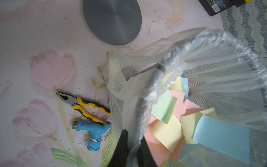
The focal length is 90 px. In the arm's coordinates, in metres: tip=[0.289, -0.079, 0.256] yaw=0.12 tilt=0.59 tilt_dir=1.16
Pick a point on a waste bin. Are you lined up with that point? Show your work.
Waste bin: at (157, 69)
Where the gripper would land: (110, 101)
Offset right in the image ≈ 0.017 m
Offset up in the image ≈ 0.059 m
Image right, in the arm's axes = (cos(yaw), sin(yaw)) = (cos(0.12), sin(0.12)) = (0.993, 0.120)
Image up, in the arm's axes = (-sin(yaw), cos(yaw)) = (-0.120, 0.993)
Move = offset right × image right + offset up × image up = 0.017 × (0.993, 0.120) + 0.059 × (-0.120, 0.993) = (0.010, 0.061) m
New position = tip + move = (0.289, -0.079) + (0.010, 0.061) = (0.299, -0.018) m
Length of the move = √(0.010² + 0.061²) = 0.062 m
Lined up (within 0.02 m)? 0.062 ≥ 0.02, so no
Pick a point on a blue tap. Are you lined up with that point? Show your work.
Blue tap: at (92, 130)
Where the gripper would land: (110, 101)
Offset right in the image ≈ -0.052 m
Offset up in the image ≈ -0.080 m
Image right, in the arm's axes = (cos(yaw), sin(yaw)) = (cos(0.12), sin(0.12)) = (0.993, 0.120)
Image up, in the arm's axes = (-sin(yaw), cos(yaw)) = (-0.120, 0.993)
Move = offset right × image right + offset up × image up = -0.052 × (0.993, 0.120) + (-0.080) × (-0.120, 0.993) = (-0.042, -0.086) m
New position = tip + move = (0.289, -0.079) + (-0.042, -0.086) = (0.247, -0.165) m
Length of the move = √((-0.042)² + (-0.086)²) = 0.096 m
Lined up (within 0.02 m)? 0.096 ≥ 0.02, so no
